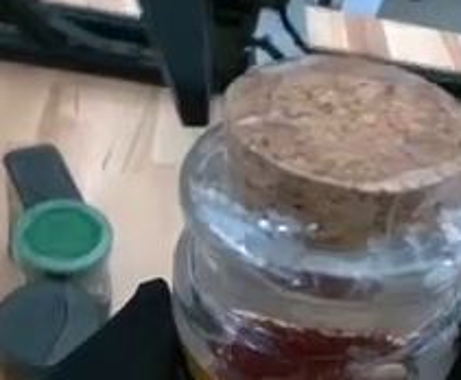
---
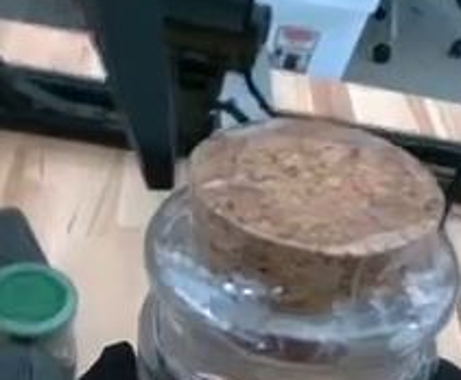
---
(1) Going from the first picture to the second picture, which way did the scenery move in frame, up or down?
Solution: down
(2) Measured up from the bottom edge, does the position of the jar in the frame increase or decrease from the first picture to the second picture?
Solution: decrease
